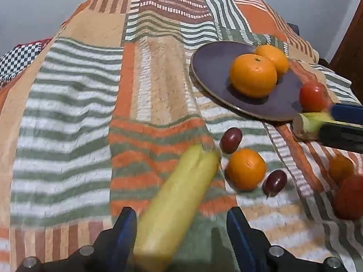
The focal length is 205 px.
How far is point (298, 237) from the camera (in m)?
0.152
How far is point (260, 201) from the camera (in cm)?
17.3
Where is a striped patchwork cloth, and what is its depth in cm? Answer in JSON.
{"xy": [65, 111], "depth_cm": 20.9}
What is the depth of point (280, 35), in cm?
42.0
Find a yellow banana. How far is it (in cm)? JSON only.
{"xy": [175, 204], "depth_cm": 13.4}
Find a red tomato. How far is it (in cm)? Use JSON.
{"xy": [313, 96], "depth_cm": 22.1}
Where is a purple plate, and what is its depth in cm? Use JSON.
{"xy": [215, 61], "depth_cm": 28.9}
